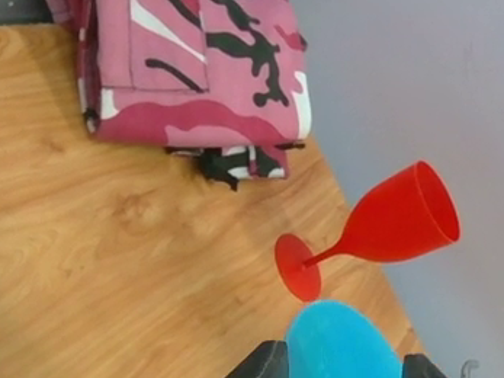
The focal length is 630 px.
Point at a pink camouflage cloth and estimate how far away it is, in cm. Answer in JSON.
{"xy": [180, 19], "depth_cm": 48.6}
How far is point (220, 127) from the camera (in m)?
0.530
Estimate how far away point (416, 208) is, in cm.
55.5
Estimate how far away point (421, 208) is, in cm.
55.1
